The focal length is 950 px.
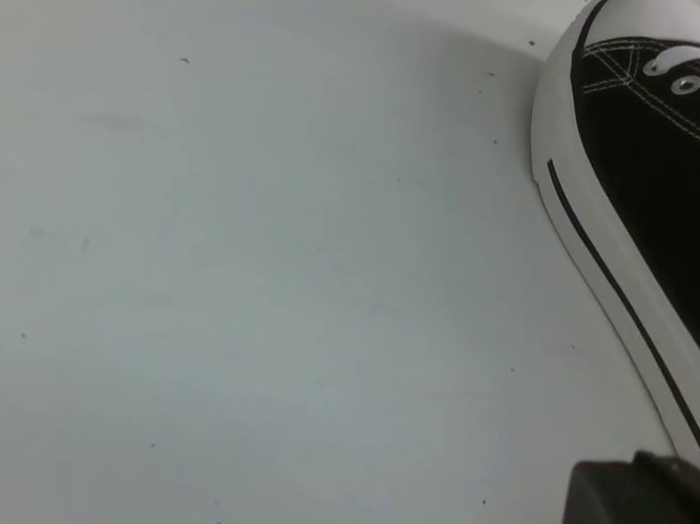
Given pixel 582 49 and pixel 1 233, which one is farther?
pixel 582 49

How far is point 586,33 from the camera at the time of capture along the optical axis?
1.264 feet

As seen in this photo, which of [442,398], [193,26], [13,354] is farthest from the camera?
[193,26]

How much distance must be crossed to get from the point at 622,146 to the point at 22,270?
209mm

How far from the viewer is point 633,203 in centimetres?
32.7

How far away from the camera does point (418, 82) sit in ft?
1.280

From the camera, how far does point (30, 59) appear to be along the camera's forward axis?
0.303 meters

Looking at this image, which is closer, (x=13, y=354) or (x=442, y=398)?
(x=13, y=354)

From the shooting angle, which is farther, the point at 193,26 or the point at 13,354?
the point at 193,26

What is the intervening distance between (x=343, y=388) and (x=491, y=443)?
0.045m

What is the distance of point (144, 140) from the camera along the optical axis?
0.298m

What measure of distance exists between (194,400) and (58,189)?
0.079 metres

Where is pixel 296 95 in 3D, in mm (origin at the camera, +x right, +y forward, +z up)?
(-20, 348, 61)

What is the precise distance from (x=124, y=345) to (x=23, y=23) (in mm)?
137

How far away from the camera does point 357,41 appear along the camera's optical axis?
15.50 inches

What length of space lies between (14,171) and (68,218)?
0.022 meters

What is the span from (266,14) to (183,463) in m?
0.215

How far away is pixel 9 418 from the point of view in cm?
21.3

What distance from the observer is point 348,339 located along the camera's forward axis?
274 mm

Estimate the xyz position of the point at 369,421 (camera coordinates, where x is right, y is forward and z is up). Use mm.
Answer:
(5, 256, -43)

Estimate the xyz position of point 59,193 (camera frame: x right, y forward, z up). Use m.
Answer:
(-0.084, 0.268, 0.020)

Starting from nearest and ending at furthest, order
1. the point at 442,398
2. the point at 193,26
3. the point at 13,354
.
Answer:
1. the point at 13,354
2. the point at 442,398
3. the point at 193,26

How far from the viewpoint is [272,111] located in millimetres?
336
